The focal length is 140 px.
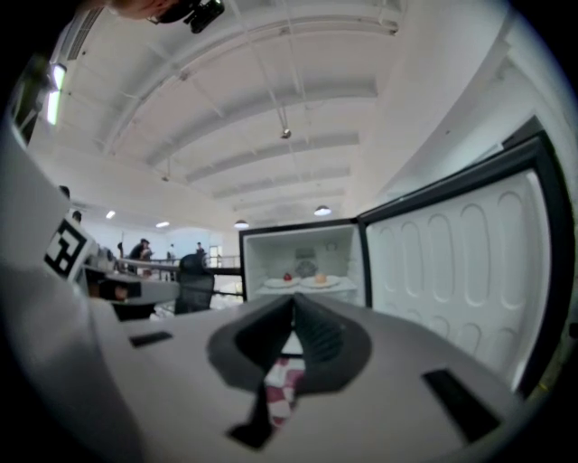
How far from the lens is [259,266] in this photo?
0.52 meters

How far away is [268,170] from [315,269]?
11.969ft

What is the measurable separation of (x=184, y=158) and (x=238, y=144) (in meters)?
1.61

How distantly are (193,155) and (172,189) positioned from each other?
163.6cm

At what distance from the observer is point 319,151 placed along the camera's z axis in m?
3.21

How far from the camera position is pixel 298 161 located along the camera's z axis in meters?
3.47

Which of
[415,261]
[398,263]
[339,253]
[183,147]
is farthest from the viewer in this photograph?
[183,147]

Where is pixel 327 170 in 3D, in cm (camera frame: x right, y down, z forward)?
(104.5, -174.1, 379.0)

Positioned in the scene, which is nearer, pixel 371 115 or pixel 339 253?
pixel 339 253

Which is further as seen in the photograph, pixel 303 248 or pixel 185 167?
pixel 185 167

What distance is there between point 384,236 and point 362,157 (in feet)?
11.86

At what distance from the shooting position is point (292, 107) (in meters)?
2.02

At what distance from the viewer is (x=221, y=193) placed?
4.29 metres

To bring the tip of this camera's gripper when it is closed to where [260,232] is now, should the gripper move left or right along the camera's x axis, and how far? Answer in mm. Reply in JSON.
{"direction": "left", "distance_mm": 98}

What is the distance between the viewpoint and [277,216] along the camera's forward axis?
15.337ft

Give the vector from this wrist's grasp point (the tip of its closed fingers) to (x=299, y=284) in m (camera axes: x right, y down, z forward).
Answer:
(0.034, 0.157, 0.385)

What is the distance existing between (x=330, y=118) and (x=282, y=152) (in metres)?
1.40

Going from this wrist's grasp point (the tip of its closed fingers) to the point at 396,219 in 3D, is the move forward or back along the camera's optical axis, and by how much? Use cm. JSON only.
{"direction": "forward", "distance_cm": 13.6}

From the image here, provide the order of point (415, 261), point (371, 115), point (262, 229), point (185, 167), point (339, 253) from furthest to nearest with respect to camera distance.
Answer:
point (185, 167) > point (371, 115) > point (339, 253) > point (262, 229) > point (415, 261)

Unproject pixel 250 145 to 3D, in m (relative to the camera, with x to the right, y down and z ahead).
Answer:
(-0.993, -2.000, 2.865)

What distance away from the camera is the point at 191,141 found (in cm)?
226.3

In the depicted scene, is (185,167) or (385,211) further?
(185,167)

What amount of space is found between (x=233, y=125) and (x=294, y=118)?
50.10 inches

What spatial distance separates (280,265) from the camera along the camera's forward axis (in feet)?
2.04

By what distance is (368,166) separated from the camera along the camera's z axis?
2.83 meters

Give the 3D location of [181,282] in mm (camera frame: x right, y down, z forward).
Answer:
(-926, 447, 901)

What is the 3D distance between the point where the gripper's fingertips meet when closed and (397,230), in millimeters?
269
